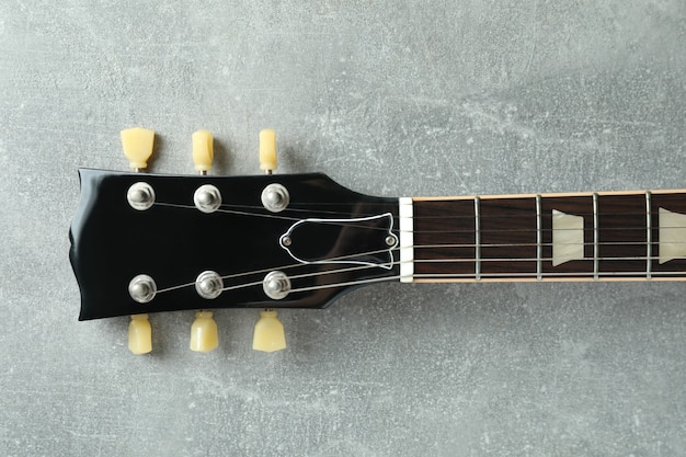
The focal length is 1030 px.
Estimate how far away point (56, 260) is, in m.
0.61
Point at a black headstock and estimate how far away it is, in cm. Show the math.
Location: (227, 241)
Edge pixels: (72, 244), (398, 235)
Span in the image = sqrt((398 - 72)^2 + (244 - 235)^2) = 326 px
Actual span ≈ 17.1 cm
Depth = focal length * actual span / span in the image = 1030 * 17.1 / 326 = 54.0 cm
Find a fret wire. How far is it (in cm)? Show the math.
Location: (648, 236)
Edge pixels: (648, 191), (649, 278)
Span in the image = sqrt((649 - 648)^2 + (278 - 191)^2) = 87 px
Actual span ≈ 4.7 cm
Depth = focal length * actual span / span in the image = 1030 * 4.7 / 87 = 55.6 cm
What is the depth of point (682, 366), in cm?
59.6
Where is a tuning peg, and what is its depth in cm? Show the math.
Location: (137, 146)
Edge pixels: (136, 127), (138, 170)
Span in the image = sqrt((138 - 136)^2 + (170 - 127)^2) = 43 px
Actual span ≈ 2.4 cm
Depth = focal length * actual span / span in the image = 1030 * 2.4 / 43 = 57.5 cm
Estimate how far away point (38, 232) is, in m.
0.61
